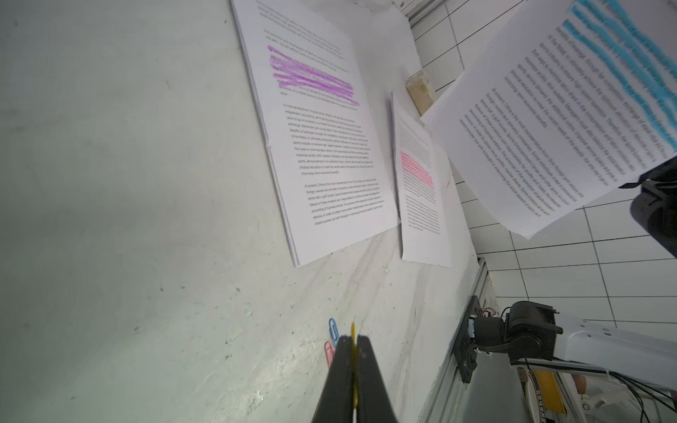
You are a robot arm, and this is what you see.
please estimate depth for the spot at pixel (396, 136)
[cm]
~44.7 centimetres.
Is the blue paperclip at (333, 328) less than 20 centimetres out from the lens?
No.
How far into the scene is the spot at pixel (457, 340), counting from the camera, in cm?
~46.0 centimetres.
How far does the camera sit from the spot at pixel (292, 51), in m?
~0.279 metres.
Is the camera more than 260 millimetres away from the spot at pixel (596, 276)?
Yes.
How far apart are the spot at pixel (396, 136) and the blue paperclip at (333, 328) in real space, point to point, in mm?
~337 millimetres.
